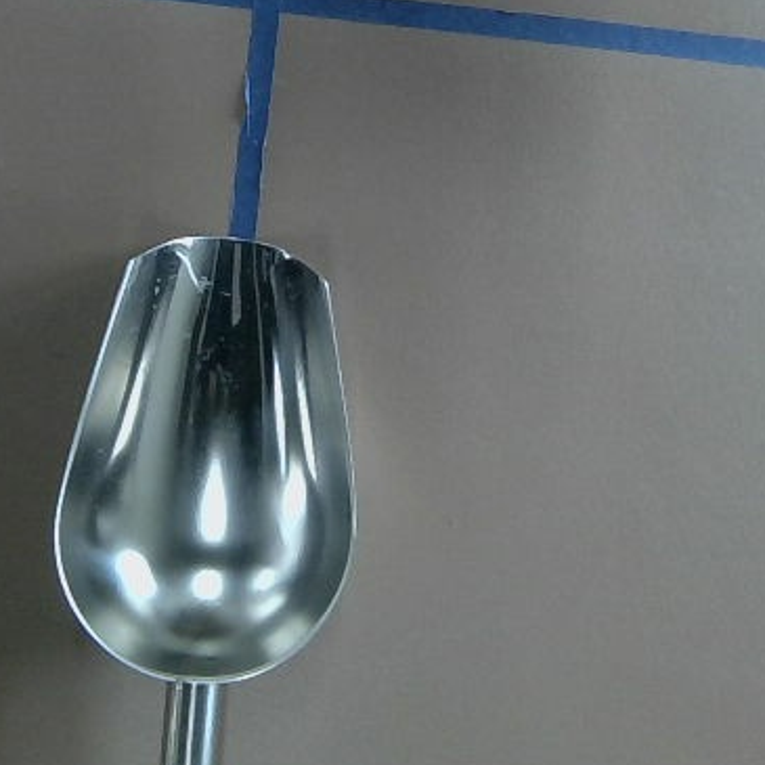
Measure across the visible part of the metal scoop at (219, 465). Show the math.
Real span ≈ 14.7 cm
Edge pixels: (166, 679), (274, 248)
Apparent span = sqrt((274 - 166)^2 + (679 - 248)^2) = 444 px
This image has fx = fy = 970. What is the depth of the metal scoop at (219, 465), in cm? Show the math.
Distance = focal length * real span / apparent span = 970 * 14.7 / 444 = 32.1 cm
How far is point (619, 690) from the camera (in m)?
0.36
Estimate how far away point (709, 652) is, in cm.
36.4
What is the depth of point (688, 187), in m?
0.36
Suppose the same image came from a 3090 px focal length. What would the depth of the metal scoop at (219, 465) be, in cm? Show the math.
Distance = focal length * real span / apparent span = 3090 * 14.7 / 444 = 102.3 cm
